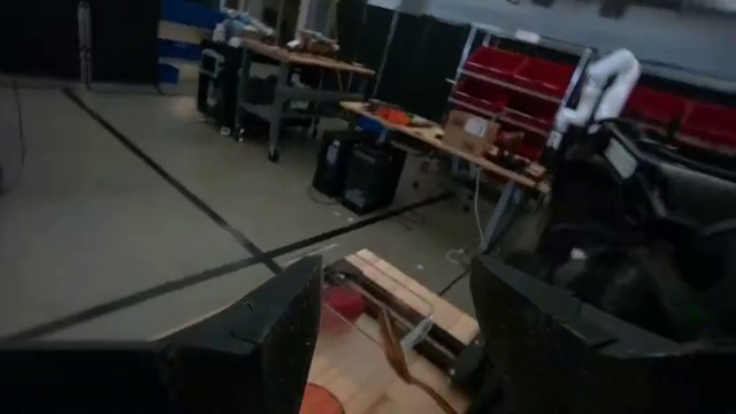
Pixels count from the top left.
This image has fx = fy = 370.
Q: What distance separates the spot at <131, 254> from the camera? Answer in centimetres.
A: 199.0
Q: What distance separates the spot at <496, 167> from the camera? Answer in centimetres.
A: 260.2
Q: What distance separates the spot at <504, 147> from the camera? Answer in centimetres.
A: 277.4
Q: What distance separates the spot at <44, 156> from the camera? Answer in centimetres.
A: 265.7
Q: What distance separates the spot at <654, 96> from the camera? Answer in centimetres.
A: 365.1
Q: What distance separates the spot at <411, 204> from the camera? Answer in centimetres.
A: 367.2
